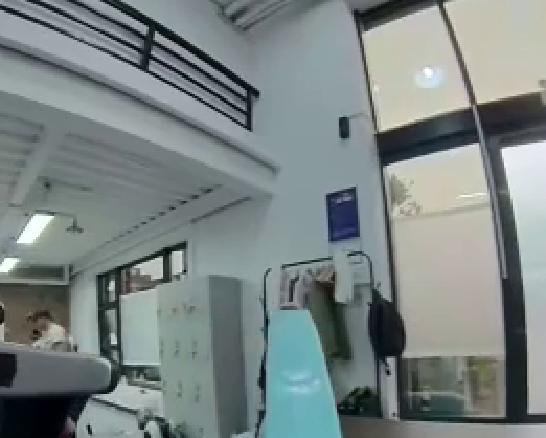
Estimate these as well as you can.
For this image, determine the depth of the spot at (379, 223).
2.58 m
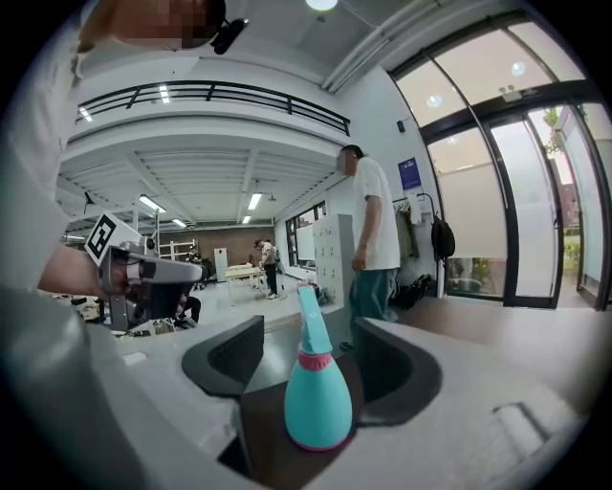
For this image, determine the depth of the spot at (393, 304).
1.85 m
